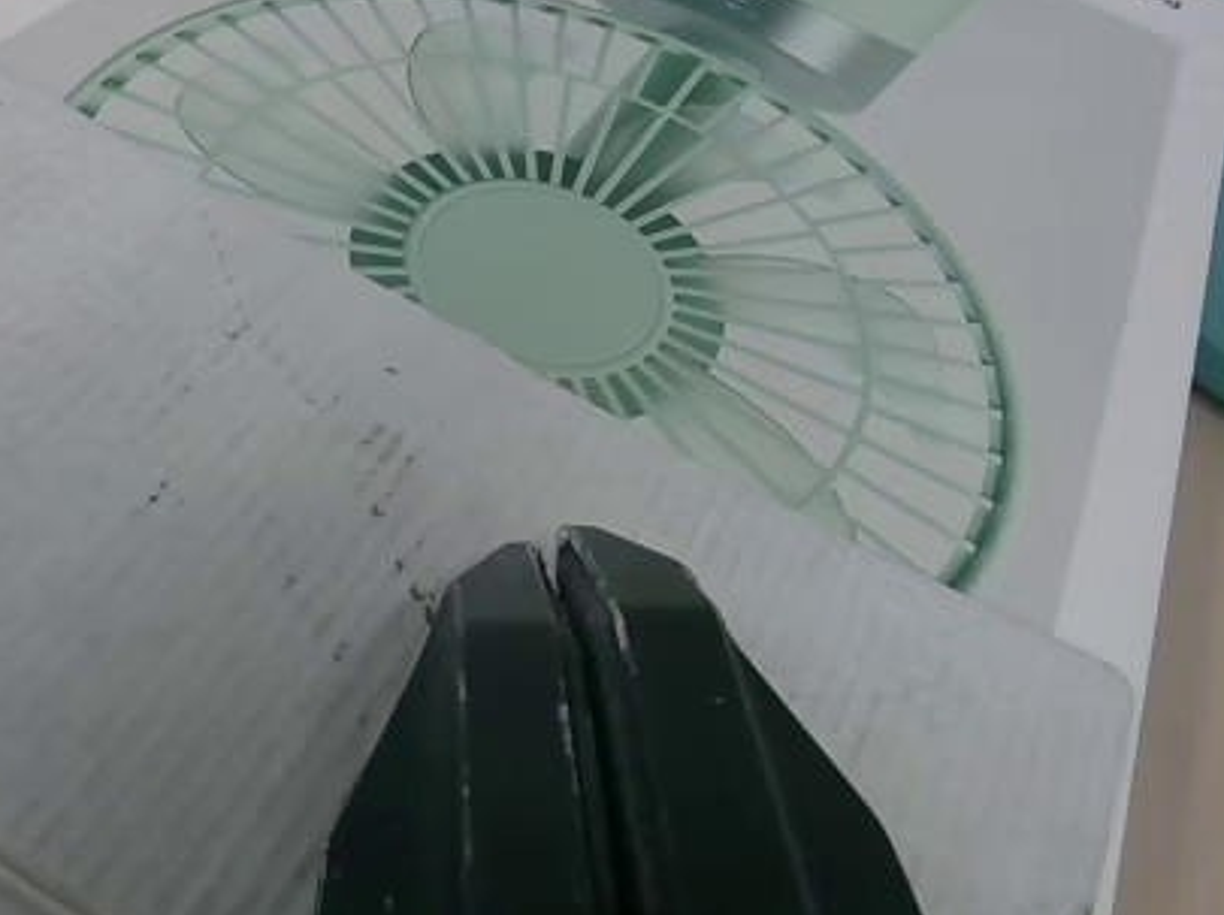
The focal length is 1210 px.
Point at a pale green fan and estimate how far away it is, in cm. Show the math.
Location: (542, 167)
Endpoints: (246, 1), (1006, 425)
Size in pixels = sqrt((1006 - 246)^2 + (425 - 1)^2) = 870 px
Actual size: about 10.7 cm
Distance = focal length * actual size / size in pixels = 1210 * 10.7 / 870 = 14.9 cm
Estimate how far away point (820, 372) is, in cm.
13.2
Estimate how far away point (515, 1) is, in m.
0.168
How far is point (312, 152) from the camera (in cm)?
14.1
